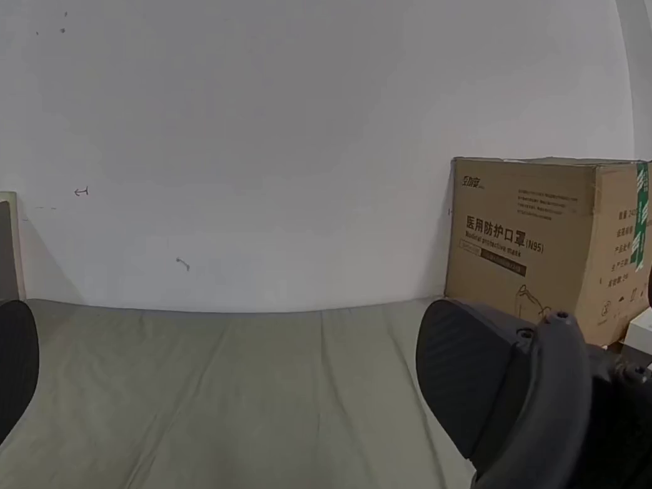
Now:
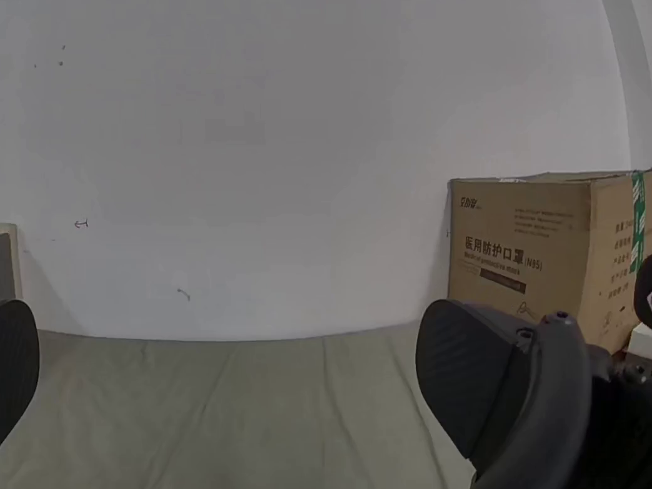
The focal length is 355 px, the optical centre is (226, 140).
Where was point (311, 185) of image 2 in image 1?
[313, 157]
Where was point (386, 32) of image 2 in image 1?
[394, 5]
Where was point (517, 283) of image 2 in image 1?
[518, 265]
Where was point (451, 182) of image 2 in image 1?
[455, 160]
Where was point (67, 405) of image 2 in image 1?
[64, 373]
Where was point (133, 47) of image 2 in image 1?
[136, 14]
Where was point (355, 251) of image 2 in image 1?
[355, 225]
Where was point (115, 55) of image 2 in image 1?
[118, 22]
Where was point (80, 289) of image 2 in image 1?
[79, 258]
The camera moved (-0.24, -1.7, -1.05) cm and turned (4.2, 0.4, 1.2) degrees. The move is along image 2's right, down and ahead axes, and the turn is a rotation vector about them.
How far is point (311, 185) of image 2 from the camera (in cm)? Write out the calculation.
Same point in image 1: (313, 157)
Lens distortion: small
Corrected for the turn = (313, 157) rotated by (-4.2, -0.4, -1.2) degrees = (312, 181)
Disparity in y = 181 - 185 = -4 px, too small to triangulate
Depth by eye ≈ 109.6 cm
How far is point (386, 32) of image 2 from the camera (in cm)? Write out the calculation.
Same point in image 1: (394, 5)
Lens distortion: too large to triangulate
Depth by eye ≈ 113.7 cm
